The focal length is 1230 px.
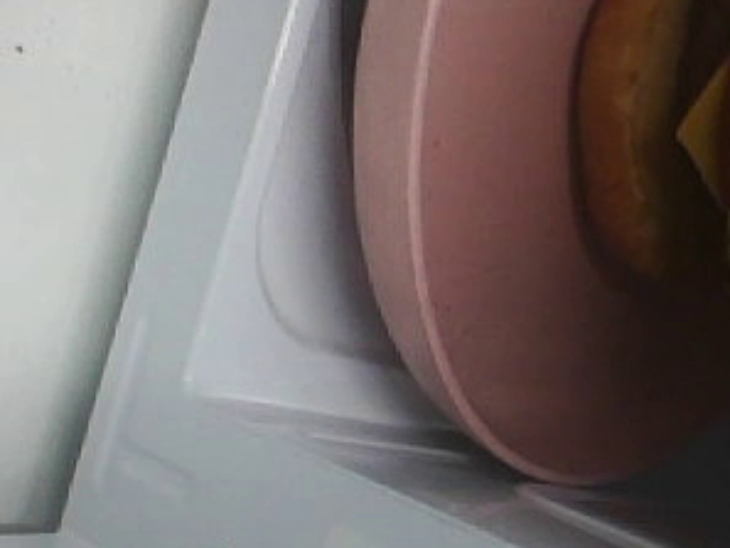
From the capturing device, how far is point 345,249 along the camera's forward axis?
0.976ft

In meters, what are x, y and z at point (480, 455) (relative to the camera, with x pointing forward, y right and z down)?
(0.339, 0.031, 0.050)

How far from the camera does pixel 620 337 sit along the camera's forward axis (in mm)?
358

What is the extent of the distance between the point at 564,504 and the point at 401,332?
57 mm

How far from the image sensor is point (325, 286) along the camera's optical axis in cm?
29.5

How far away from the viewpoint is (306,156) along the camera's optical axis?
0.915 feet

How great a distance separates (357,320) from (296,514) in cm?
7.9

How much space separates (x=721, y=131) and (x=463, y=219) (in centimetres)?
6.2

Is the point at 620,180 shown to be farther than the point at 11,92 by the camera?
Yes

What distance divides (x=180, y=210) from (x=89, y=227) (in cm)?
2.4

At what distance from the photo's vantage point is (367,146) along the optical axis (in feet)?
0.86

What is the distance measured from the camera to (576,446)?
1.081ft

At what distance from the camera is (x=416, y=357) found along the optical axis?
0.28 m

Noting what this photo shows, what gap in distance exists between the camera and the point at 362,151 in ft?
0.87

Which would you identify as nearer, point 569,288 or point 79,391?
point 79,391

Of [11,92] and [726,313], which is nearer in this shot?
[11,92]

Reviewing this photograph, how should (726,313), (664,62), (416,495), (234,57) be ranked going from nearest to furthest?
(416,495)
(234,57)
(664,62)
(726,313)

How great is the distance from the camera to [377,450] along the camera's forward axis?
287 mm

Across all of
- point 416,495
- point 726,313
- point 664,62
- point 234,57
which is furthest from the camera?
point 726,313

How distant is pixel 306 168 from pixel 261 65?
2.7 cm

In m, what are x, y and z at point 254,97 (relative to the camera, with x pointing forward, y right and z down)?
(0.265, -0.024, -0.038)

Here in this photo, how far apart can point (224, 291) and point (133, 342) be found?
2.7 centimetres

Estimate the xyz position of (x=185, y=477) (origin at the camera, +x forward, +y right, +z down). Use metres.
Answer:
(0.258, -0.038, 0.044)
